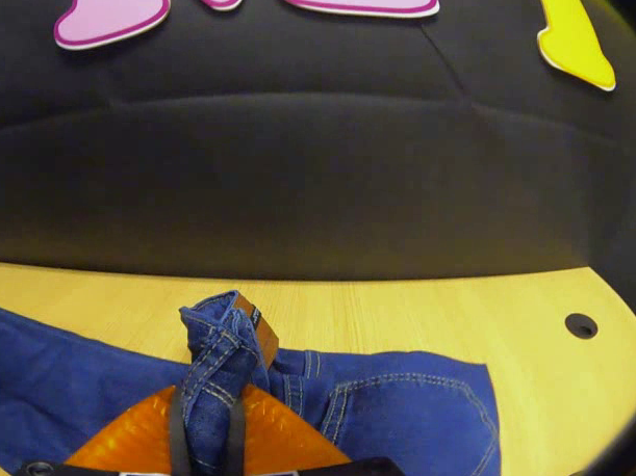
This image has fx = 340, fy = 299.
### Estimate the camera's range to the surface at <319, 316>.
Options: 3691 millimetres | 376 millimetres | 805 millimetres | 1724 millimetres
376 millimetres

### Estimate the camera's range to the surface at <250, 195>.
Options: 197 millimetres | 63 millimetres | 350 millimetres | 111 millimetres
350 millimetres

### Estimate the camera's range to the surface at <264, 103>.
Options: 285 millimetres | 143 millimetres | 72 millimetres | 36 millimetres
285 millimetres

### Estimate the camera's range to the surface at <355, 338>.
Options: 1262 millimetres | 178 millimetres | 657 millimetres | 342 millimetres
342 millimetres

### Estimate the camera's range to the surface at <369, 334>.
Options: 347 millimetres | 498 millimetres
347 millimetres

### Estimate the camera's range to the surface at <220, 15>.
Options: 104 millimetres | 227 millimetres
227 millimetres

